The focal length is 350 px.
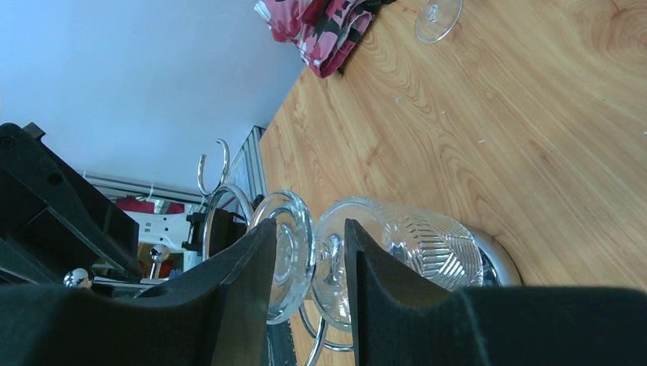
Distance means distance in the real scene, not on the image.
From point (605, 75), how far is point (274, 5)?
0.512 meters

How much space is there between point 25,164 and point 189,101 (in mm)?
617

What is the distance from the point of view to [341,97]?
0.577m

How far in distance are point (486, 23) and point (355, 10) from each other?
225 millimetres

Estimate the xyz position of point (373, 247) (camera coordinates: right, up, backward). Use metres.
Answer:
(0.015, -0.020, -0.105)

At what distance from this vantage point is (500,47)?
348mm

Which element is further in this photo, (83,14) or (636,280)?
(83,14)

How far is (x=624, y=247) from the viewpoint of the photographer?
0.784 feet

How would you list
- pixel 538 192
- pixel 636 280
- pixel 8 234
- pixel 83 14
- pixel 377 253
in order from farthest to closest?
pixel 83 14, pixel 538 192, pixel 636 280, pixel 8 234, pixel 377 253

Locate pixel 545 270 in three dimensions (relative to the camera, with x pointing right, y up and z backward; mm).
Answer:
(177, -70, -277)

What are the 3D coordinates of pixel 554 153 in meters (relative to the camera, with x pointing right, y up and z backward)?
(0.193, 0.024, -0.287)

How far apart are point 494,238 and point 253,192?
1.889 feet

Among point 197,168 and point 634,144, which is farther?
point 197,168

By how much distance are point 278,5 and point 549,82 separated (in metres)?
0.470

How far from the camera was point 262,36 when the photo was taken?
70.7 cm

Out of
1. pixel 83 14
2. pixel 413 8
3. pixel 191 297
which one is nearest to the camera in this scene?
pixel 191 297

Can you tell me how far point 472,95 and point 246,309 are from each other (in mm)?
350

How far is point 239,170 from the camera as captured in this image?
90.4 centimetres

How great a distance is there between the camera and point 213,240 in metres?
0.619

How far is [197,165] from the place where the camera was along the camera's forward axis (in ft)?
3.074

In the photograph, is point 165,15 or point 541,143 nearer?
point 541,143

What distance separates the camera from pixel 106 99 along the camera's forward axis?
73.1cm

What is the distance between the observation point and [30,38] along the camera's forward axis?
2.006 ft
